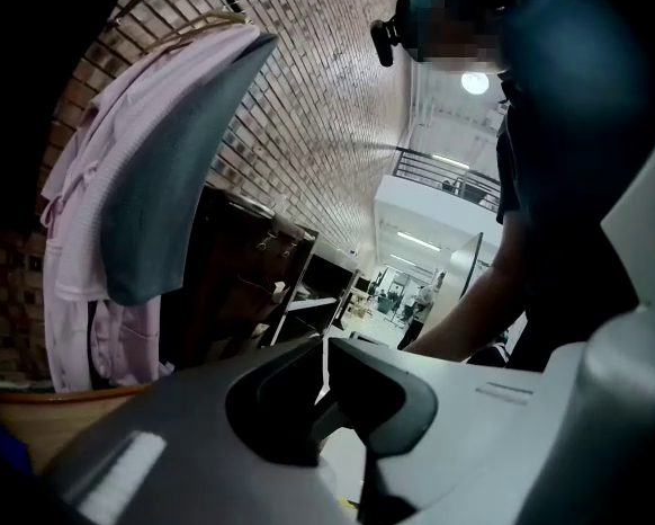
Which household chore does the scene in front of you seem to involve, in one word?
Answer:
Laundry
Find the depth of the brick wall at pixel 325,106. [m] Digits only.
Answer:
0.92
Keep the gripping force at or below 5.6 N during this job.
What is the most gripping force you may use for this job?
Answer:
You may use at most 5.6 N of gripping force.
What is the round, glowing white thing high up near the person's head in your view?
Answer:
It is a ceiling light.
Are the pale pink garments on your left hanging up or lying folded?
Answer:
Hanging up
